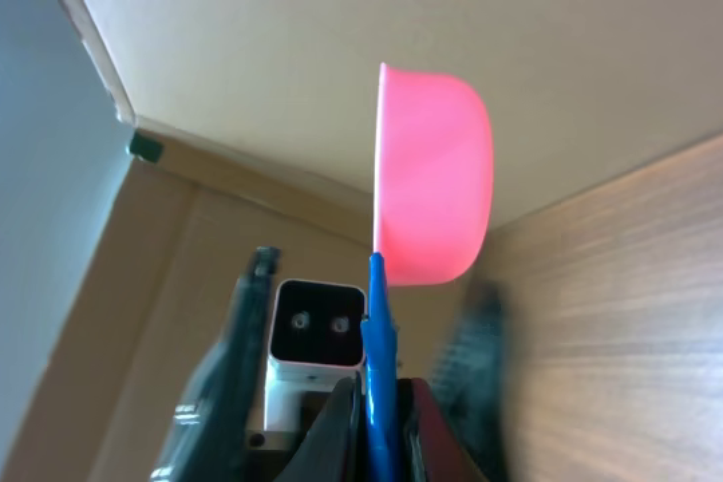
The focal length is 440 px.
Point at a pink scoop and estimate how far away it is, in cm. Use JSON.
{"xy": [433, 142], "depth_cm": 12.2}
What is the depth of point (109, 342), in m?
0.798
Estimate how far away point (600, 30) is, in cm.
39.9
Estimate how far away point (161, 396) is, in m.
0.811
